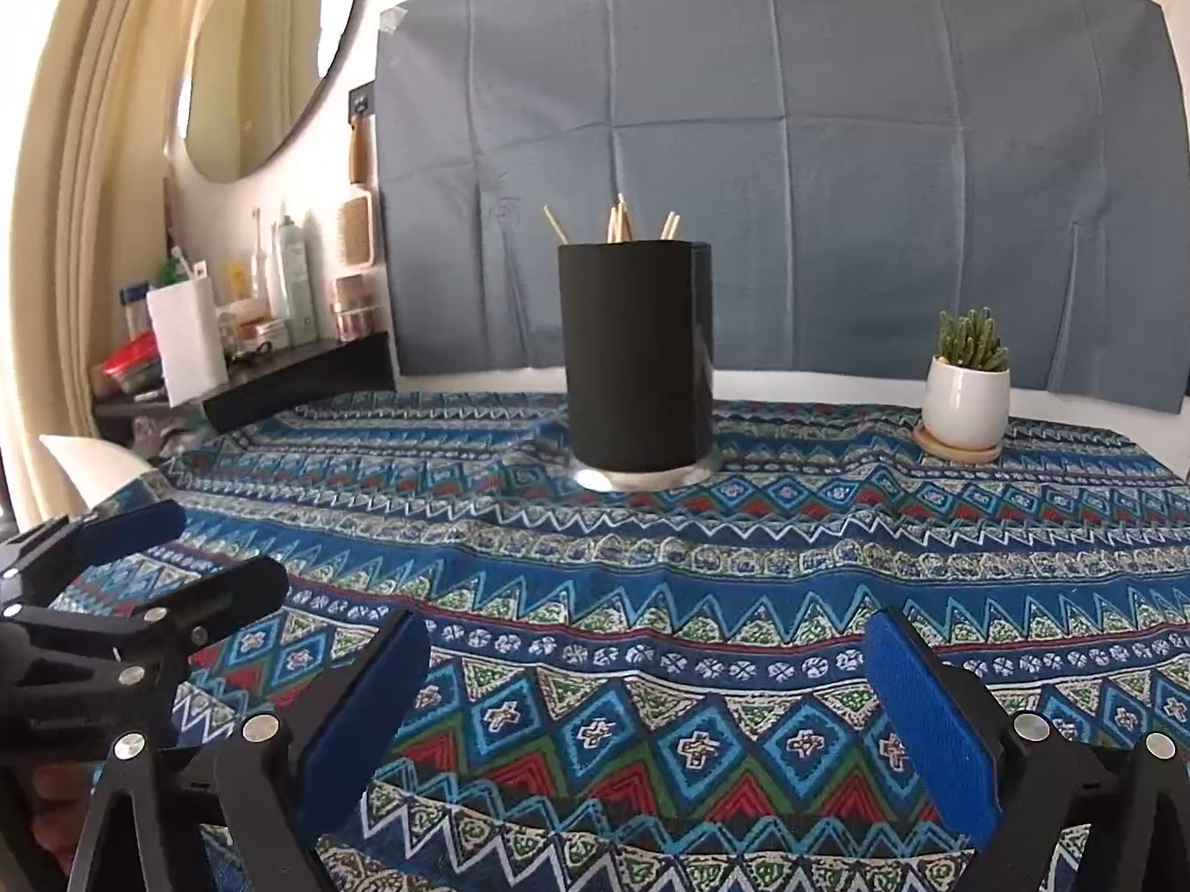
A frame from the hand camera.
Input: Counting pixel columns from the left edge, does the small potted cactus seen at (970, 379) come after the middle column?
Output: Yes
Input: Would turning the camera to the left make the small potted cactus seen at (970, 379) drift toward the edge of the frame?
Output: Yes
